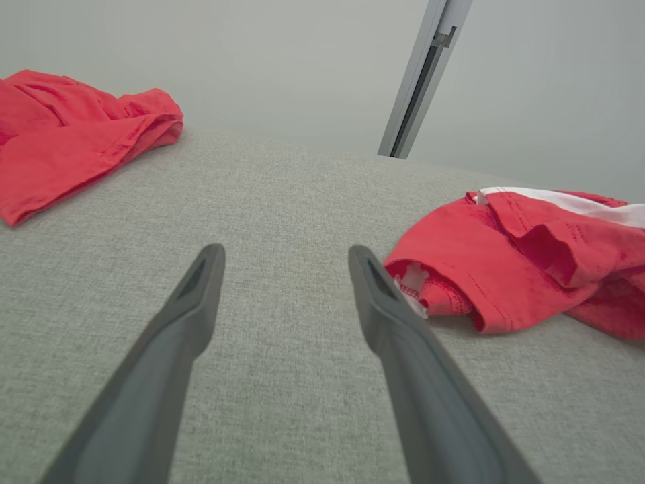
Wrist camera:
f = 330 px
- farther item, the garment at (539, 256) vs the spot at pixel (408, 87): the spot at pixel (408, 87)
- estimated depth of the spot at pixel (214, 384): 5.8in
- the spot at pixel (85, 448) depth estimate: 1.9in
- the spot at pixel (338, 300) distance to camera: 7.8in
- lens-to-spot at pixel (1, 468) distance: 4.3in
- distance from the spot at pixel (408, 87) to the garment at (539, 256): 20.7in
